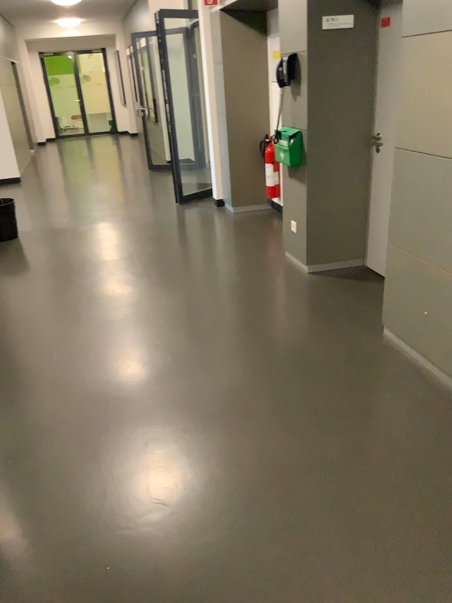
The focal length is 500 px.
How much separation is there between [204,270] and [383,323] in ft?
5.63

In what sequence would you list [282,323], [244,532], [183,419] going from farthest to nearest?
[282,323] → [183,419] → [244,532]

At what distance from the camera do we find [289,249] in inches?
163

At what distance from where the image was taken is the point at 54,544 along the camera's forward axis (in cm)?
178

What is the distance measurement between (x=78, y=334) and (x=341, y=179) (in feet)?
7.24

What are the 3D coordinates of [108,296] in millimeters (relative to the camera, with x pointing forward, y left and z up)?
(3811, 891, -14)

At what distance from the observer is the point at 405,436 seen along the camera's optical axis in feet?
7.11

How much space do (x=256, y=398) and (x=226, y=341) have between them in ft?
2.01

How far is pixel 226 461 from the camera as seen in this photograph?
2.10 m

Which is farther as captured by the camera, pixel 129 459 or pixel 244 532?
pixel 129 459

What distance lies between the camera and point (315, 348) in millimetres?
2906

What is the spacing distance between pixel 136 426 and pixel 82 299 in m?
1.70

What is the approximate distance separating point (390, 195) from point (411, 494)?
1.48 meters

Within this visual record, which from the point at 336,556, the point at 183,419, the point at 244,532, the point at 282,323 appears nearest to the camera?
the point at 336,556

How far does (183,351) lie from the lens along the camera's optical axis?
2979 mm

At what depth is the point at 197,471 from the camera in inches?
81.1

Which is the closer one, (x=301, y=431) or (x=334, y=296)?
(x=301, y=431)

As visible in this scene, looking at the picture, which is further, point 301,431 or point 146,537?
point 301,431

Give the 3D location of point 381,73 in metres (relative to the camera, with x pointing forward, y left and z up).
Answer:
(3.33, -1.04, 1.48)

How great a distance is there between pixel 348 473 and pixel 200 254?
2865mm

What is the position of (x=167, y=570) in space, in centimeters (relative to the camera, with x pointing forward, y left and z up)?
(165, 19, -91)

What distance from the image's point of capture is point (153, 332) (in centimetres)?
323

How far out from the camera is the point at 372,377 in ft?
8.54
